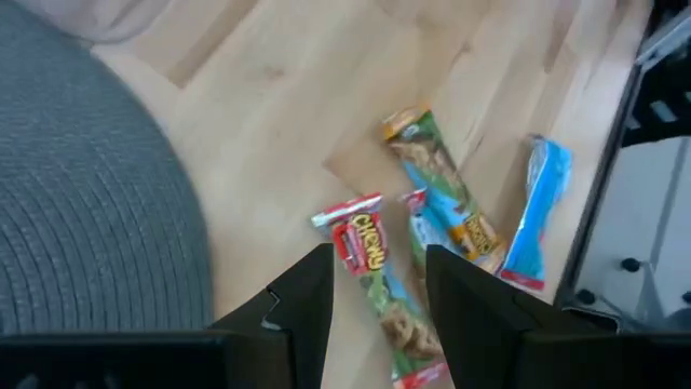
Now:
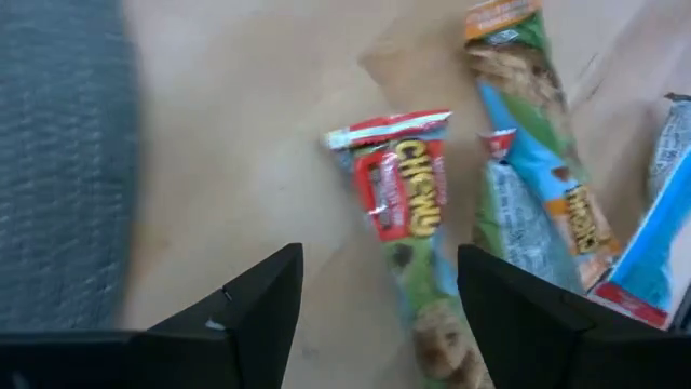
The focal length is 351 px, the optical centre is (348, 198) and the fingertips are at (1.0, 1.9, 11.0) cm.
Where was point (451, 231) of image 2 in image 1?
[398, 257]
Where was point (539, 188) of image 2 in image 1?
[448, 220]
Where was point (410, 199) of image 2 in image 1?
[366, 248]
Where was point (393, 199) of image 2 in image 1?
[357, 250]
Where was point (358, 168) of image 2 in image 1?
[334, 234]
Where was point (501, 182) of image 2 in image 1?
[418, 226]
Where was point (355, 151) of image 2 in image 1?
[331, 225]
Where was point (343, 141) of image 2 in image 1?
[323, 220]
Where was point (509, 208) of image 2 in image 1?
[426, 240]
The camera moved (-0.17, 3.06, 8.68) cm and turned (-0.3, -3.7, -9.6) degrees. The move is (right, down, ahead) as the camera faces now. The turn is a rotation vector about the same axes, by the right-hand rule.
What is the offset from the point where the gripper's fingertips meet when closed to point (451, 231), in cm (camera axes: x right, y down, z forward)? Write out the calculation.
In image 1: (398, 257)
Lens distortion: small
With the camera's turn undone = (398, 257) rotated by (0.3, 3.7, 9.6) degrees = (411, 265)
Parallax in x = 411 - 451 = -40 px
Pixels from centre = 411 - 348 = 63 px
Depth = (focal length · move right - pixels from centre · move ahead) / parallax = (351 · (-0.17) - 63 · 8.68) / (-40) = (-59.67 - 546.84) / (-40) = -606.51 / (-40) = 15.2 cm
Right of the camera = (x - centre x) · depth / focal length = (451 - 348) · 15.2 / 351 = 4.5 cm
Down from the camera = (y - centre y) · depth / focal length = (231 - 198) · 15.2 / 351 = 1.4 cm
From the fingertips = (right, down, depth) - fingertips = (4.5, 1.4, 15.2) - (1.0, 1.9, 11.0) = (3.5, -0.5, 4.2) cm
If I closed now, would that point be between the fingertips? no
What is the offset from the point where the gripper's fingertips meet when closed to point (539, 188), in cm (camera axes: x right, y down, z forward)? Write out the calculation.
In image 1: (448, 220)
Lens distortion: small
With the camera's turn undone = (448, 220) rotated by (0.3, 3.7, 9.6) degrees = (468, 237)
Parallax in x = 468 - 539 = -71 px
Pixels from centre = 468 - 348 = 120 px
Depth = (focal length · move right - pixels from centre · move ahead) / parallax = (351 · (-0.17) - 120 · 8.68) / (-71) = (-59.67 - 1041.6) / (-71) = -1101.27 / (-71) = 15.5 cm
Right of the camera = (x - centre x) · depth / focal length = (539 - 348) · 15.5 / 351 = 8.4 cm
Down from the camera = (y - centre y) · depth / focal length = (188 - 198) · 15.5 / 351 = -0.4 cm
From the fingertips = (right, down, depth) - fingertips = (8.4, -0.4, 15.5) - (1.0, 1.9, 11.0) = (7.4, -2.3, 4.5) cm
If I closed now, would that point be between the fingertips? no
